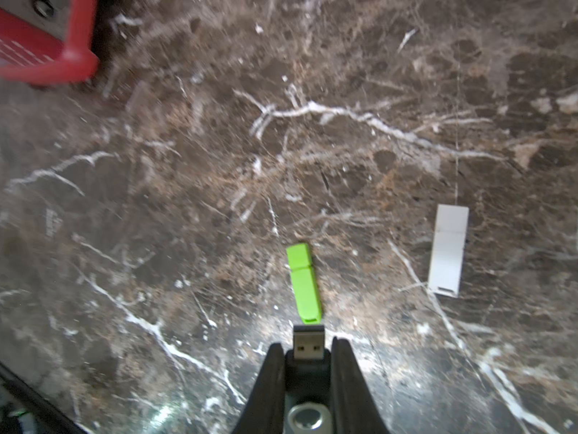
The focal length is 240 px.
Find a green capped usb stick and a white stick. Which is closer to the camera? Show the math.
Green capped usb stick: pixel (304, 283), depth ≈ 19.7 cm
White stick: pixel (447, 250), depth ≈ 16.1 cm
Depths: 16.1 < 19.7
Closer to the camera: white stick
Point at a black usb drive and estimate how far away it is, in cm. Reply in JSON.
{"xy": [309, 362], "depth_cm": 8.5}
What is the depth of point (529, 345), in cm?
15.1
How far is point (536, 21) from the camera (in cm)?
15.3
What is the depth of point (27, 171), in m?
0.389
